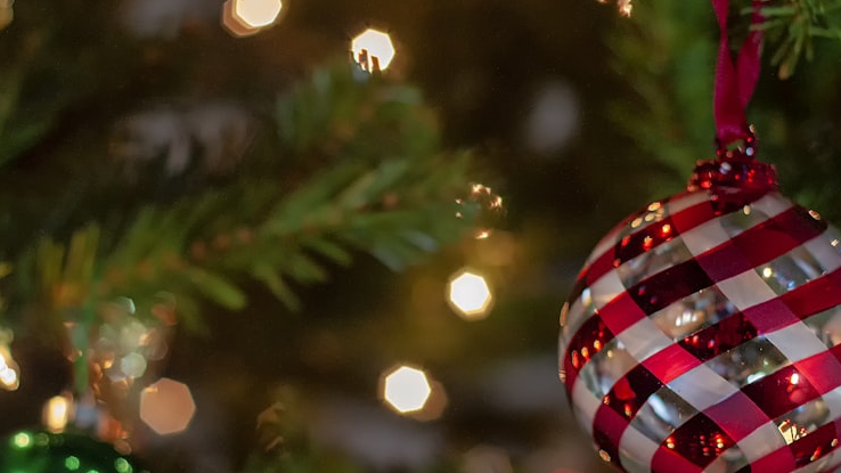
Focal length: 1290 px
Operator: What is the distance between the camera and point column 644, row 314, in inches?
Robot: 11.9 inches.
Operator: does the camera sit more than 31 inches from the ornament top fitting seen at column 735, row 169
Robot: No.
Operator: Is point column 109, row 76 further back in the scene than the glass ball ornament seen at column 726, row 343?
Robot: Yes.
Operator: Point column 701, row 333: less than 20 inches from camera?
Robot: Yes.
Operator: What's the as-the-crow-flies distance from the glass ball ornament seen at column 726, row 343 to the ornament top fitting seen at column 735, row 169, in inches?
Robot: 1.9 inches.
